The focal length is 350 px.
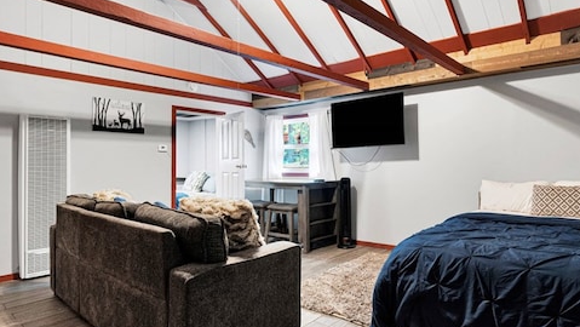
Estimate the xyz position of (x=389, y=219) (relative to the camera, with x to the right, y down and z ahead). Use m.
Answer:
(1.42, 0.80, 4.87)

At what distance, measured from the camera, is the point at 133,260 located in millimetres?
2109

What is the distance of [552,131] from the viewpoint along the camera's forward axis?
11.7ft

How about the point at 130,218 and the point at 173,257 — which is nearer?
the point at 173,257

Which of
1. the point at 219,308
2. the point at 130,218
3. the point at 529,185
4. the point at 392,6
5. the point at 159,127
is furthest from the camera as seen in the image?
the point at 159,127

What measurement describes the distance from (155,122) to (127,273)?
11.4 ft

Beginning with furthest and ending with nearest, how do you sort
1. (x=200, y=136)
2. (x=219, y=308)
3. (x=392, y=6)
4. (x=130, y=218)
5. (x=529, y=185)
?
(x=200, y=136) → (x=392, y=6) → (x=529, y=185) → (x=130, y=218) → (x=219, y=308)

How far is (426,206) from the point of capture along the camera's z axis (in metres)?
4.49

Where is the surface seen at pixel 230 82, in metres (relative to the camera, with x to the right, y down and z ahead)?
(-0.72, -1.00, 4.58)

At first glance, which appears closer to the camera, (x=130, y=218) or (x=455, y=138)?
(x=130, y=218)

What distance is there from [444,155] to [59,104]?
15.3 ft

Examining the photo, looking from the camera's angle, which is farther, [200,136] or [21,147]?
[200,136]

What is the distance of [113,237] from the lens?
90.5 inches

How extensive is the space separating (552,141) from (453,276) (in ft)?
8.74

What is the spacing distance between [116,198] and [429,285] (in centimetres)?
257

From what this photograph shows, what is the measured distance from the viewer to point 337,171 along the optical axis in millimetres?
5531

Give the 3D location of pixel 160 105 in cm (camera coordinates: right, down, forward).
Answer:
(-182, -81, 533)

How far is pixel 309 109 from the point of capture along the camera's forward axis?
6.01 metres

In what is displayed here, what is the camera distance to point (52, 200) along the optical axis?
166 inches

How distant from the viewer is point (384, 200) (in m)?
4.95

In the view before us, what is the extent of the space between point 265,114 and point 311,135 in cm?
126

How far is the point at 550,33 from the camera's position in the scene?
3427 millimetres

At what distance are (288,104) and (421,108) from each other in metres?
2.36
